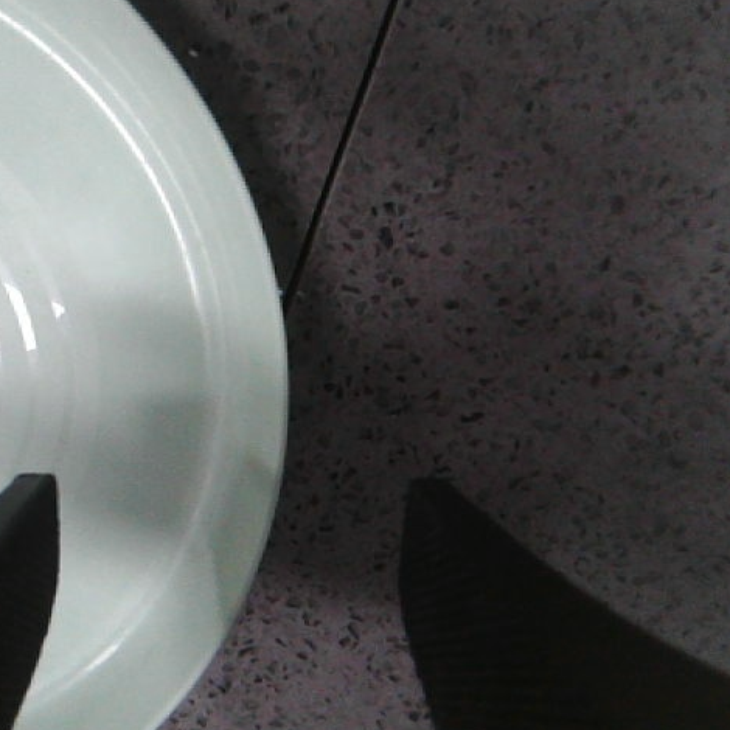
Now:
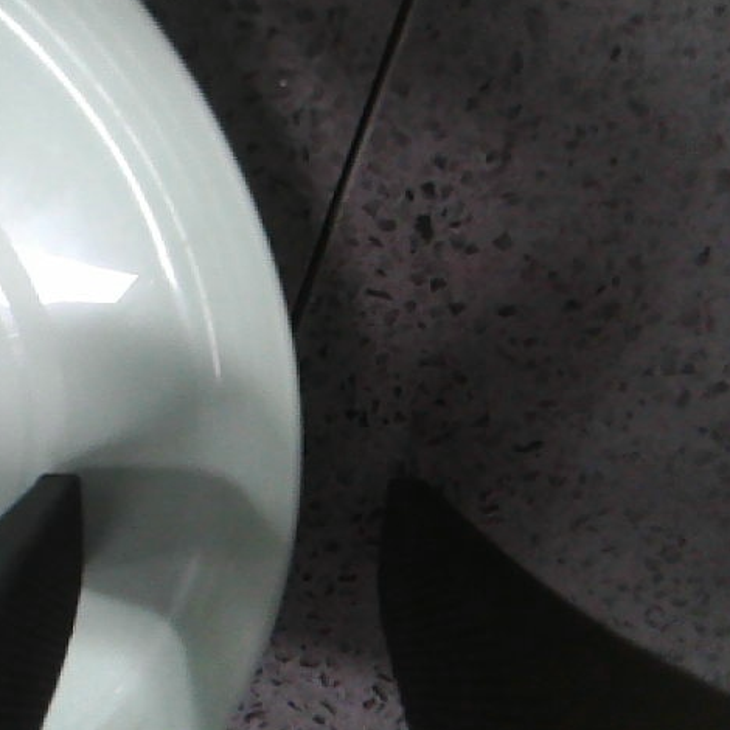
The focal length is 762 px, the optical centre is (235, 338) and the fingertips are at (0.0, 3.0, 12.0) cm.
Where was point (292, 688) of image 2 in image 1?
[279, 627]
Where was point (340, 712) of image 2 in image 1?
[320, 648]
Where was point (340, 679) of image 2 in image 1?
[320, 619]
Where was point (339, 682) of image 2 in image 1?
[319, 622]
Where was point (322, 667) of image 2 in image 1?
[304, 607]
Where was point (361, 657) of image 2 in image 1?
[337, 599]
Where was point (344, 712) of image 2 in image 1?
[323, 648]
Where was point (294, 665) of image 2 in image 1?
[281, 605]
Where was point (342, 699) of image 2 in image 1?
[321, 637]
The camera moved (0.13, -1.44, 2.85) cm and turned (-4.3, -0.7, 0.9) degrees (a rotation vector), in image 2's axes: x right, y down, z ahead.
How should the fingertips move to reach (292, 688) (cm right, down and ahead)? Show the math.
Same point in image 1: (279, 627)
Lens distortion: small
With the camera's turn undone = (279, 627) rotated by (4.3, 0.7, -0.9) degrees = (291, 563)
Disparity in y = 563 - 688 = -125 px
Pixels from centre = 563 - 338 = 225 px
Depth = (focal length * move down - pixels from centre * move ahead) / disparity = (762 * (-1.44) - 225 * 2.85) / (-125) = (-1097.28 - 641.25) / (-125) = -1738.53 / (-125) = 13.9 cm
Right of the camera = (x - centre x) * depth / focal length = (292 - 235) * 13.9 / 762 = 1.0 cm
Down from the camera = (y - centre y) * depth / focal length = (688 - 338) * 13.9 / 762 = 6.4 cm
Offset = (right, down, depth) - fingertips = (1.0, 6.4, 13.9) - (0.0, 3.0, 12.0) = (1.0, 3.4, 1.9) cm
Is that point where the fingertips would close? no
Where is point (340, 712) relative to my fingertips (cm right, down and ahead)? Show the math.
Same point in image 1: (320, 648)
Lens distortion: small
With the camera's turn undone = (320, 648) rotated by (4.3, 0.7, -0.9) degrees = (331, 582)
Disparity in y = 582 - 712 = -130 px
Pixels from centre = 582 - 338 = 244 px
Depth = (focal length * move down - pixels from centre * move ahead) / disparity = (762 * (-1.44) - 244 * 2.85) / (-130) = (-1097.28 - 695.4) / (-130) = -1792.68 / (-130) = 13.8 cm
Right of the camera = (x - centre x) * depth / focal length = (340 - 235) * 13.8 / 762 = 1.9 cm
Down from the camera = (y - centre y) * depth / focal length = (712 - 338) * 13.8 / 762 = 6.8 cm
Offset = (right, down, depth) - fingertips = (1.9, 6.8, 13.8) - (0.0, 3.0, 12.0) = (1.9, 3.8, 1.8) cm
Is that point where the fingertips would close? no
